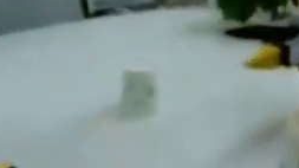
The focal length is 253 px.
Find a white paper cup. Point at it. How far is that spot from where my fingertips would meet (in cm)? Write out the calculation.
Where the fingertips would meet: at (145, 158), depth ≈ 12.4 cm
White paper cup: at (137, 91), depth ≈ 41.7 cm
Forward = object depth − fingertip depth = 41.7 − 12.4 = 29.3 cm
Right of the fingertips ≈ -1.8 cm
Down from the fingertips ≈ 0.0 cm
Distance = √(forward² + right² + down²) = √(29.3² + (-1.8)² + 0.0²) = 29.4 cm
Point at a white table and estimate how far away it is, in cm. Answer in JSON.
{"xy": [43, 126], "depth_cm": 38.8}
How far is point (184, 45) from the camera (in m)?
0.81
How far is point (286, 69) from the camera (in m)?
0.63
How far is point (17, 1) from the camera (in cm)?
98.6
